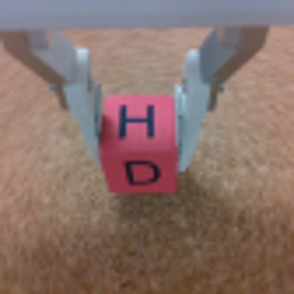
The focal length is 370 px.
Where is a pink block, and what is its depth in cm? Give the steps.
Location: (138, 152)
Endpoints: (103, 143), (173, 143)
Apparent size = 173 - 103 = 70 px
Actual size ~ 3.2 cm
Distance = focal length * actual size / apparent size = 370 * 3.2 / 70 = 16.9 cm
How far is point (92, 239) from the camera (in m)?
0.19
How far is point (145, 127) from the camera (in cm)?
17.0
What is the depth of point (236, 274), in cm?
17.3
